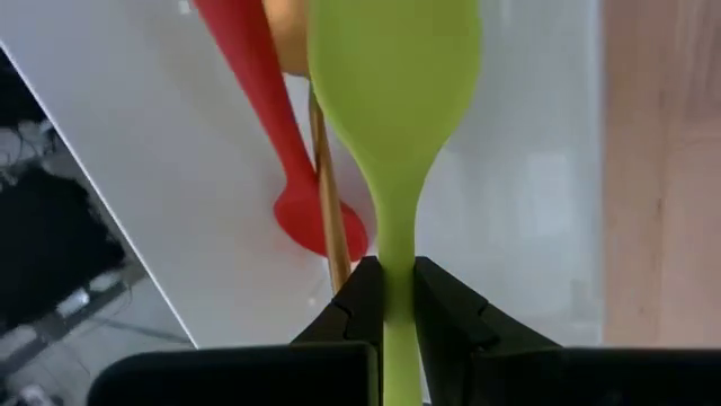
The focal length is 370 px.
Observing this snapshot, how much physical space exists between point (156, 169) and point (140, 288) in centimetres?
255.8

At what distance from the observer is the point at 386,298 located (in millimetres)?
78

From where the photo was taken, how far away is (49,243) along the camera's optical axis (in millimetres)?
1626

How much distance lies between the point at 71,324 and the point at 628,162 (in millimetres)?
2569

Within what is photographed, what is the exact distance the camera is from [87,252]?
1748mm

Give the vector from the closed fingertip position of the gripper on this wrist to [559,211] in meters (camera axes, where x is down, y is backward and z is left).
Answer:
(-0.017, -0.028, -0.064)

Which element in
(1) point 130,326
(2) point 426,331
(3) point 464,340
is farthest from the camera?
(1) point 130,326

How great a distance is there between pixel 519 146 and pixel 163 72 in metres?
0.136

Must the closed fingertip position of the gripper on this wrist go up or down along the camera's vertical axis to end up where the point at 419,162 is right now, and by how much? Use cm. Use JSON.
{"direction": "up", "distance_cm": 3.0}

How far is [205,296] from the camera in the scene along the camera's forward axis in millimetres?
144

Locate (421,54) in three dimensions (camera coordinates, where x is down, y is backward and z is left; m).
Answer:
(-0.037, -0.088, -0.014)

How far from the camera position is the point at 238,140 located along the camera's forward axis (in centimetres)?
16.2

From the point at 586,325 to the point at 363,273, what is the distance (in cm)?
12.2

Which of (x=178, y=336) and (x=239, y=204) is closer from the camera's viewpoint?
(x=239, y=204)

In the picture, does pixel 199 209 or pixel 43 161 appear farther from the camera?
pixel 43 161

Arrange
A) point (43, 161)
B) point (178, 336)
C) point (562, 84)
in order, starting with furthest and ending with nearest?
point (178, 336), point (43, 161), point (562, 84)

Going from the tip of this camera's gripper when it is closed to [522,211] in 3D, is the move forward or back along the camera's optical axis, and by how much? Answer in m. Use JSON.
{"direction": "forward", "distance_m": 0.034}

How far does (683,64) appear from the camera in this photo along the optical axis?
0.102 metres

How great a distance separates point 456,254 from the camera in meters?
0.166

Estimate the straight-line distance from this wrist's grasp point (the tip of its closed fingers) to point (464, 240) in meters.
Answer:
0.062

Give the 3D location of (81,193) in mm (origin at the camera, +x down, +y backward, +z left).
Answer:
(-62, -1728, 1348)

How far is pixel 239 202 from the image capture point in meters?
0.162

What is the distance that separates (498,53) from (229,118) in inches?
4.35

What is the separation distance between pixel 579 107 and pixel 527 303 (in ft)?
0.291

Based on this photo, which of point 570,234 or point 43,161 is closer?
point 570,234

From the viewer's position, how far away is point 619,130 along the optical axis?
116 mm

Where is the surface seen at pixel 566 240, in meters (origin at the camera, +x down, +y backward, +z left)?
(0.013, -0.142, -0.080)
